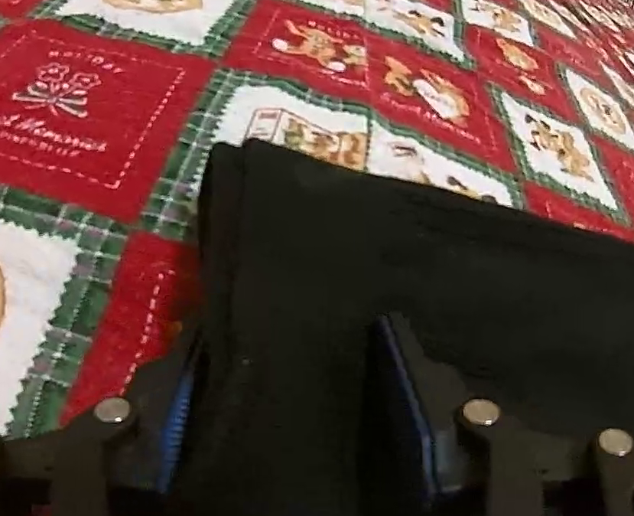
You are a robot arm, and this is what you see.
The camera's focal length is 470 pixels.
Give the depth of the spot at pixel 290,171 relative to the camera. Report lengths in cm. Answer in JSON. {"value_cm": 13.7}
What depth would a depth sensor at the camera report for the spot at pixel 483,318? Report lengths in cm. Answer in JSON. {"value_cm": 13.8}
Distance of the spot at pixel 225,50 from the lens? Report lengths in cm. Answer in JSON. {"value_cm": 19.4}
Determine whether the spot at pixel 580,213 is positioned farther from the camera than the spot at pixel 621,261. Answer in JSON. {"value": true}
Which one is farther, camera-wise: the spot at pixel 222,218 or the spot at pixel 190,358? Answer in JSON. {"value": "spot at pixel 222,218"}
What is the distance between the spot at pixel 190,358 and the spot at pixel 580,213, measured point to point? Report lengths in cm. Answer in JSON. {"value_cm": 21.0}
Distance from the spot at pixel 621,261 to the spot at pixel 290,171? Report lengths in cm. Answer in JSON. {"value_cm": 14.7}
